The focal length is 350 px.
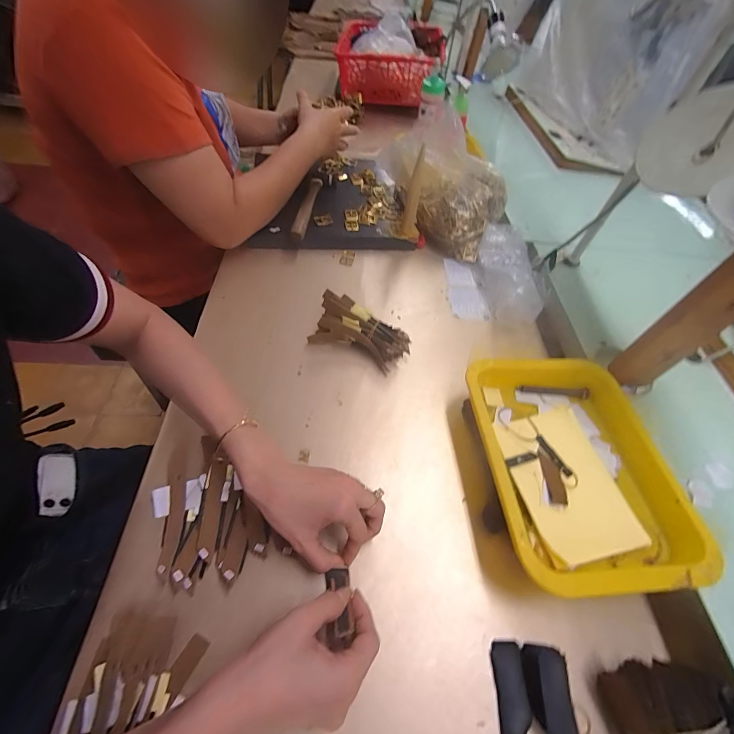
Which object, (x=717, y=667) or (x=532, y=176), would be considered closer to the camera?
(x=717, y=667)

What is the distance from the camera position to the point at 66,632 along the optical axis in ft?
1.211

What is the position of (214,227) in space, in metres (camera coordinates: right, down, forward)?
(-0.232, -0.213, 0.537)

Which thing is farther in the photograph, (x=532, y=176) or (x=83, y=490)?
(x=532, y=176)

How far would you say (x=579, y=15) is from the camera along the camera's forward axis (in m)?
0.902

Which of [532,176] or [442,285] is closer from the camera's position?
[442,285]

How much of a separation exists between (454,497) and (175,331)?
358mm

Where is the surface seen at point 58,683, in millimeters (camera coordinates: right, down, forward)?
(-307, 315, 350)

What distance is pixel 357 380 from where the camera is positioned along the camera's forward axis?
0.483 metres

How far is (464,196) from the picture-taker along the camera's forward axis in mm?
624

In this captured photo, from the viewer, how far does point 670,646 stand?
322 mm

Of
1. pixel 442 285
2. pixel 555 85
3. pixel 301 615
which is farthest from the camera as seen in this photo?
pixel 555 85

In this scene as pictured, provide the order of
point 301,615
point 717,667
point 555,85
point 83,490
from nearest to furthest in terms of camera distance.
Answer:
point 301,615, point 717,667, point 83,490, point 555,85

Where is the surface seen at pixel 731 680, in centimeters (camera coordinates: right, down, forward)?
(30.2, 25.9, 29.2)

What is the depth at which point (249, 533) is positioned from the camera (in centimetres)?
34.9

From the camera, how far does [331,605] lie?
28.8 cm

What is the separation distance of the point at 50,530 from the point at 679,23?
1340mm

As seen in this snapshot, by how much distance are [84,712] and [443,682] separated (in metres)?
0.283

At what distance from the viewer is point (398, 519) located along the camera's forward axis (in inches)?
14.94

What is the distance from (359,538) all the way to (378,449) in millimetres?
117

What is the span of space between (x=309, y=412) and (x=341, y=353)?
0.103 meters

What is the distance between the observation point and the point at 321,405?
17.84 inches

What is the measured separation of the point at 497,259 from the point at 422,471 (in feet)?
1.325
